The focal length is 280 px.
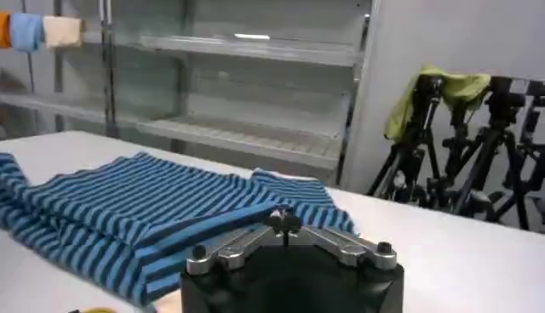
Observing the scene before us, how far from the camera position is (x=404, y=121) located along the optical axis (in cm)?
104.6

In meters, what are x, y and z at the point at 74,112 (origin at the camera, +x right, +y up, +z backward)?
(-0.969, 0.237, -1.343)

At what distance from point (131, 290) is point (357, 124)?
1272 millimetres

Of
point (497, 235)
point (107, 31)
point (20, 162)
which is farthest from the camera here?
point (107, 31)

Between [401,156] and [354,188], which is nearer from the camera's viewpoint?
[401,156]

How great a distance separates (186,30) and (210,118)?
0.472 meters

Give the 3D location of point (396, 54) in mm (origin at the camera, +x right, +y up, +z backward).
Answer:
(573, 513, -1332)

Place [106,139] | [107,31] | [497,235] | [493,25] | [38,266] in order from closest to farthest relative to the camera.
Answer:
[38,266] → [497,235] → [106,139] → [107,31] → [493,25]

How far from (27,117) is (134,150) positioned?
1.939 meters

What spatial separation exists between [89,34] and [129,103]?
385 mm

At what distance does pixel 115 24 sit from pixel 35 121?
142.1 cm

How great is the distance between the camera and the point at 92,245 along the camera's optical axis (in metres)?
0.311

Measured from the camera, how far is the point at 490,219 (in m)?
1.073

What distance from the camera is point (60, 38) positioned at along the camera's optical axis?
127.4 cm

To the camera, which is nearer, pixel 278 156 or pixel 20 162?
pixel 20 162

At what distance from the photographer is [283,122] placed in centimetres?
142.5

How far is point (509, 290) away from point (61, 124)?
2.322m

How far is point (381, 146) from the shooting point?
1.409 metres

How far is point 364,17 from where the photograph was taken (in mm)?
1198

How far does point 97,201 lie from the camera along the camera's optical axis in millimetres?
425

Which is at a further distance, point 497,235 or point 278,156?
point 278,156

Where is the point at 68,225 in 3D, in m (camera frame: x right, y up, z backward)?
(-0.246, -0.076, -0.331)

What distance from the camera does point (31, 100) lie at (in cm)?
144.8
